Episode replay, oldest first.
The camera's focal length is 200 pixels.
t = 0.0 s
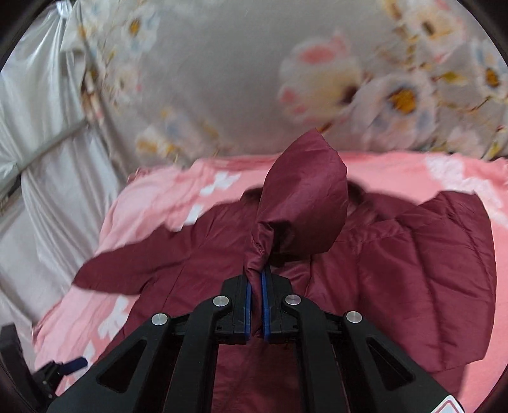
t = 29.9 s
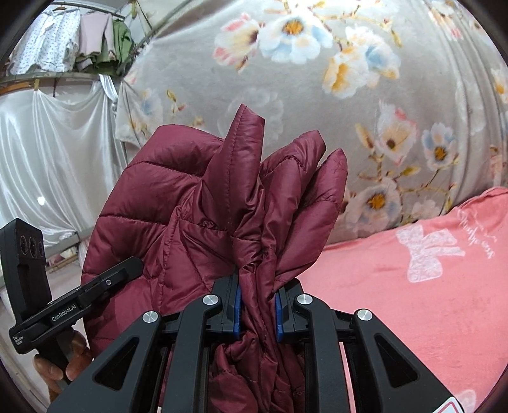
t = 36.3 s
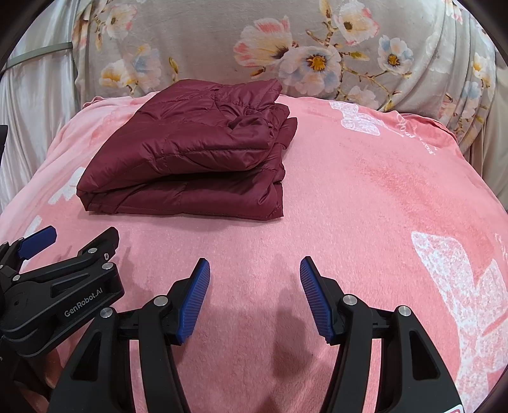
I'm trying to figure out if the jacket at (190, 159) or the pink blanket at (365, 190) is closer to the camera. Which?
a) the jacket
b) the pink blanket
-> a
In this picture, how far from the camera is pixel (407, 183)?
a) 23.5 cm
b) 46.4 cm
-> a
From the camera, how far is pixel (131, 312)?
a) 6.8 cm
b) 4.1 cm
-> a
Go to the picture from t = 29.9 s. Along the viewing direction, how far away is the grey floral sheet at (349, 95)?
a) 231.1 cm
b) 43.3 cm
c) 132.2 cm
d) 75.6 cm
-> b
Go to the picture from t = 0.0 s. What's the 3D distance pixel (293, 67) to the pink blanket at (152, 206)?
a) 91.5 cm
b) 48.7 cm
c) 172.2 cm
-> b
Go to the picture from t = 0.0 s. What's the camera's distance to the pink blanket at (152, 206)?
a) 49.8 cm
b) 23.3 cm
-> a
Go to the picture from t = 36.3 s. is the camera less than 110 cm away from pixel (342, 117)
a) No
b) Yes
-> b
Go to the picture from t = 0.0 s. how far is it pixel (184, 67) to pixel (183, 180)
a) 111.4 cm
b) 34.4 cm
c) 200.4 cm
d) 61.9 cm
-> b
